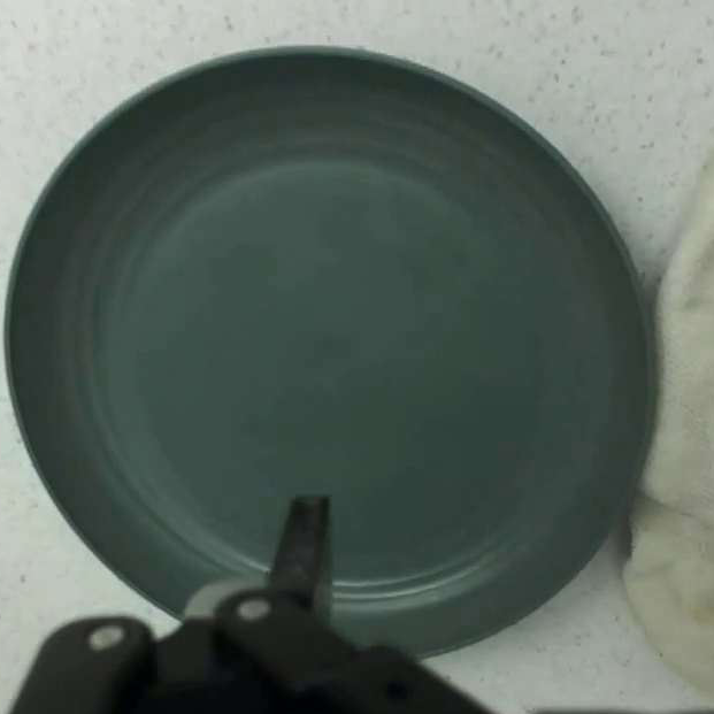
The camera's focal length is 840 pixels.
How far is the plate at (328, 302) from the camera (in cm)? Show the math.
Physical size: about 25.6 cm
Edges: (10, 291), (653, 396)
Size in pixels = sqrt((653 - 10)^2 + (396 - 291)^2) = 652 px
Depth = focal length * physical size / size in pixels = 840 * 25.6 / 652 = 33.0 cm
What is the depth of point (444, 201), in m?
0.32
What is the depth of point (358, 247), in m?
0.33
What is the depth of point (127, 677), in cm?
10.1
